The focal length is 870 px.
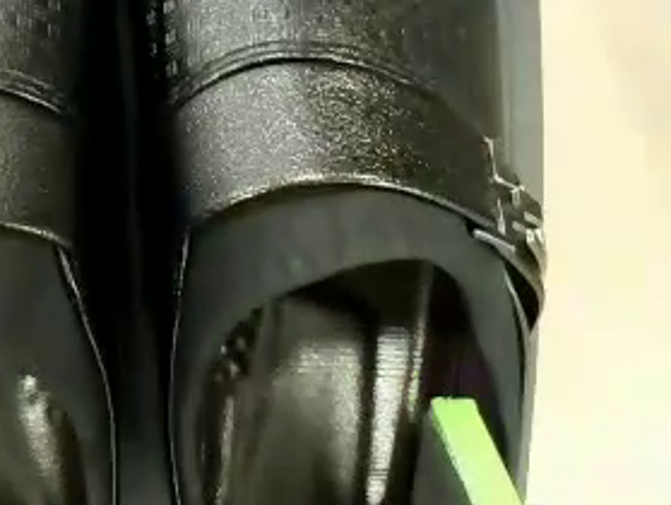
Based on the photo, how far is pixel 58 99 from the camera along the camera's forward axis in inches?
5.18

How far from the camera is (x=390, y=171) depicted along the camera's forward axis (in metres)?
0.129

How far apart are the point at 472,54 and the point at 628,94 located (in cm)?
23.3

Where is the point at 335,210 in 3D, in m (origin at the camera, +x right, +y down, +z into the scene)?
(0.000, -0.006, 0.126)

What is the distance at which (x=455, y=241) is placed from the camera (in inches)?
5.14

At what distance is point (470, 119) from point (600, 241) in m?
0.223

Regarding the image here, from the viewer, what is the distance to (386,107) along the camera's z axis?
13.4cm

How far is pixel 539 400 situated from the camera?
337 millimetres

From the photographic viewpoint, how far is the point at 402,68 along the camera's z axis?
0.452ft

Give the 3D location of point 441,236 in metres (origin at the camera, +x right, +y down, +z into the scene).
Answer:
(0.016, -0.002, 0.129)

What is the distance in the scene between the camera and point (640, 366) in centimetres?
34.8

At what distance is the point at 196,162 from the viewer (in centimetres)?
13.4

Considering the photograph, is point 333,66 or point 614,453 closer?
point 333,66

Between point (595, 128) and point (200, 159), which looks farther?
point (595, 128)

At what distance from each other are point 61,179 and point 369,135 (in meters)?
0.047

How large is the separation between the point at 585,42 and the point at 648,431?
0.163m

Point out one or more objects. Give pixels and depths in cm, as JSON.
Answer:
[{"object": "shoes", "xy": [284, 121], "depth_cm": 13.0}]
